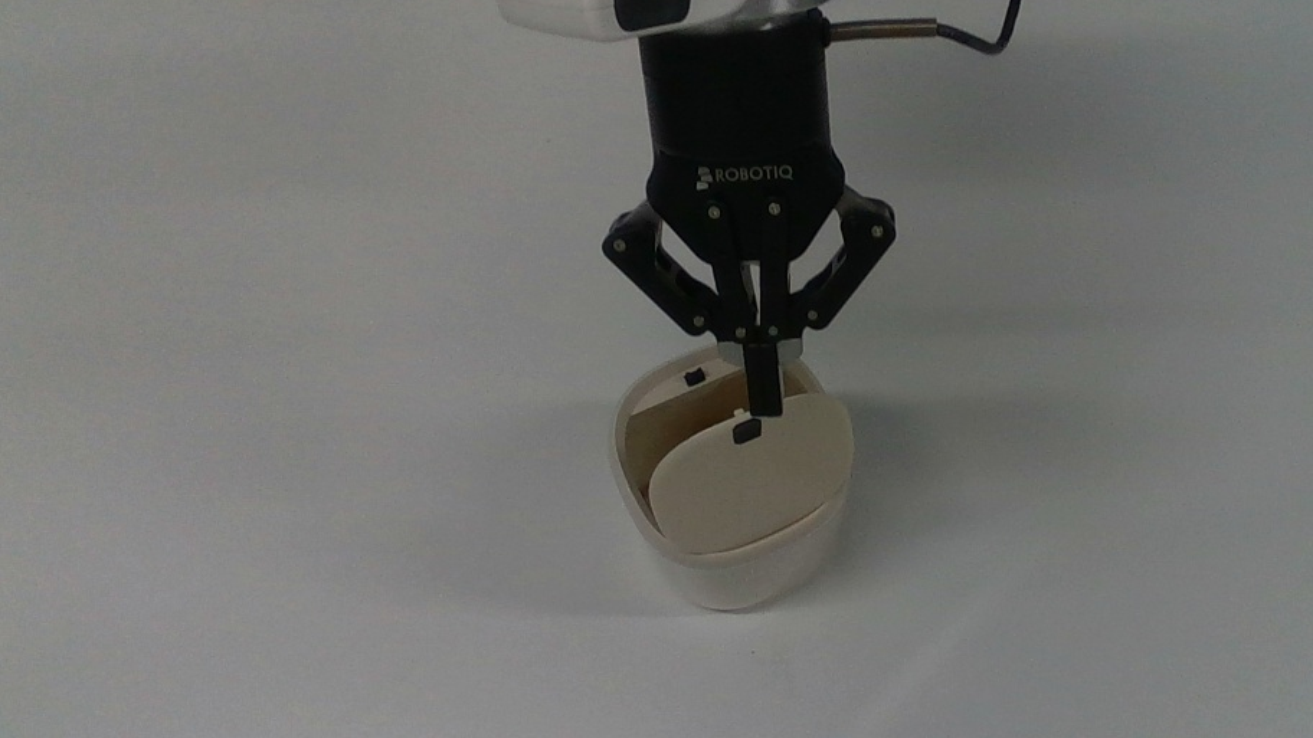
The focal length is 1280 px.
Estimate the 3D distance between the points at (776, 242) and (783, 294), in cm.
2.4
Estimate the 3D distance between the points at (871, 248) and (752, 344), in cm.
7.0
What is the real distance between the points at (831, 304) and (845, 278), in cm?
1.4
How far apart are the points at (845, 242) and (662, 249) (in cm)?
7.9
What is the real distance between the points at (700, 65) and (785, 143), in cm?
4.5
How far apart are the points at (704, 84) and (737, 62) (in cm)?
1.6
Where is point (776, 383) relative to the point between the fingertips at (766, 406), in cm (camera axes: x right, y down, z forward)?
0.6, -1.1, -1.7
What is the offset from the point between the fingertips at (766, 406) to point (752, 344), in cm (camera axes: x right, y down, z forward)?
-0.5, -2.8, -2.5
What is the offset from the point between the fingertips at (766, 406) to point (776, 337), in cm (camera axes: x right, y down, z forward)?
0.6, -3.1, -2.9
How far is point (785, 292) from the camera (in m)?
0.55
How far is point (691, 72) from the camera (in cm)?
49.1
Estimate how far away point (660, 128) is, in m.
0.51
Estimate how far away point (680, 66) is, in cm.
49.2
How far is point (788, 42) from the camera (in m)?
0.49
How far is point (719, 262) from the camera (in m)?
0.54
